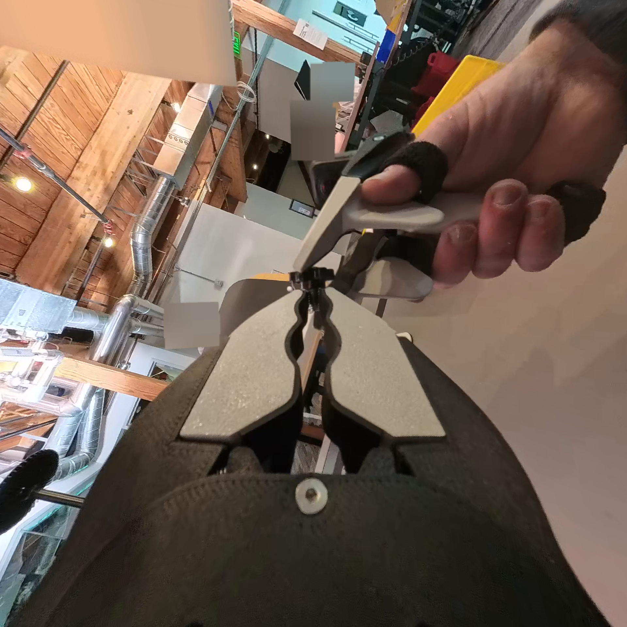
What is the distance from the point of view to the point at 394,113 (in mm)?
2991

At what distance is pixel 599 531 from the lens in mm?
161

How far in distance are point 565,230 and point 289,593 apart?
0.197 meters

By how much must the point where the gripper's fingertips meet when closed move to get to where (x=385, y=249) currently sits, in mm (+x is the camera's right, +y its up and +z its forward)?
(50, 35, 41)

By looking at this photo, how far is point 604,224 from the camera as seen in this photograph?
0.704ft

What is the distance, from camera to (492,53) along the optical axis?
201.4 centimetres

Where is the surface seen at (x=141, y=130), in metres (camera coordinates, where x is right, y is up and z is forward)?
(-1.984, 2.112, 3.036)

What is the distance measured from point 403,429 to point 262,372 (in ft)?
0.138

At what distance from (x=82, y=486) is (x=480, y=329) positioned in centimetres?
457.2

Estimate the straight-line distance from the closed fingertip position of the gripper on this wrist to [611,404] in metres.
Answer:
0.213

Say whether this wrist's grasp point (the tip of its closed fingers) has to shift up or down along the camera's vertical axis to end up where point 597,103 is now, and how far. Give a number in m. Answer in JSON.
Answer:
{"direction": "up", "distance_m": 0.092}

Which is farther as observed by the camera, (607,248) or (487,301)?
(487,301)

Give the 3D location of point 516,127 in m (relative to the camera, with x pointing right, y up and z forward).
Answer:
(0.107, 0.098, 0.139)

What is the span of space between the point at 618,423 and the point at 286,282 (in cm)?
45.7

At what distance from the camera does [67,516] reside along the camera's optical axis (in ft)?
10.514

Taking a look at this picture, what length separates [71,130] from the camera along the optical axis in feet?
8.684

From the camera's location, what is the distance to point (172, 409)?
69 mm

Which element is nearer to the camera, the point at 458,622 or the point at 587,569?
the point at 458,622

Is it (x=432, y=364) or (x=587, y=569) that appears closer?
(x=432, y=364)

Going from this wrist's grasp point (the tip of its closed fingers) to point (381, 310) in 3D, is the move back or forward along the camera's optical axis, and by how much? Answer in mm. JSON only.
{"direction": "forward", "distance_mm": 480}

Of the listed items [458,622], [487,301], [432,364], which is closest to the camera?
[458,622]

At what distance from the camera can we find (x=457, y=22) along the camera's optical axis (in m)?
2.902

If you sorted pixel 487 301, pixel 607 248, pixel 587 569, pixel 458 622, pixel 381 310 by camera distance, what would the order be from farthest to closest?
pixel 381 310, pixel 487 301, pixel 607 248, pixel 587 569, pixel 458 622

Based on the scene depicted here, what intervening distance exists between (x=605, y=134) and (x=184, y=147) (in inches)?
160.70

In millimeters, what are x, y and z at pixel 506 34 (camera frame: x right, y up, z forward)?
(1403, 2026, 1908)

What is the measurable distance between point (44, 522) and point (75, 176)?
370.5 centimetres

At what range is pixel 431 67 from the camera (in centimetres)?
256.4
